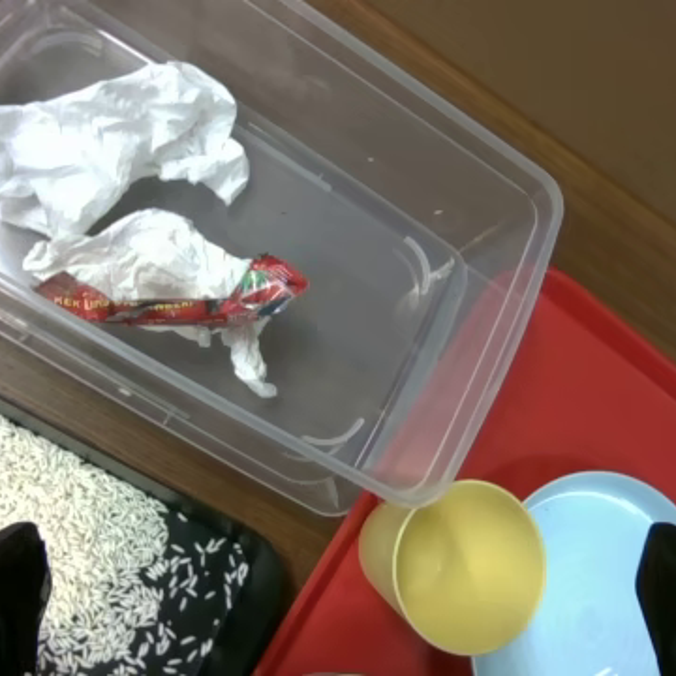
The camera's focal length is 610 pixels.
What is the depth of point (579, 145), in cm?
45.8
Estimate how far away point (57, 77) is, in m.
0.348
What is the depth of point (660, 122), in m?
0.409
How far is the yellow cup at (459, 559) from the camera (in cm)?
29.2
